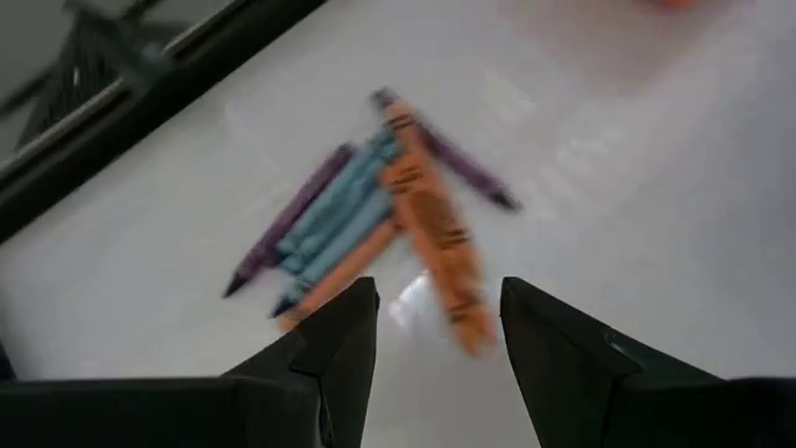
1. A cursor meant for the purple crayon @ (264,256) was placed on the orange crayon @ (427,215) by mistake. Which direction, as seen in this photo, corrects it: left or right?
Left.
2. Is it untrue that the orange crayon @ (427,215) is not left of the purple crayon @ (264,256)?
No.
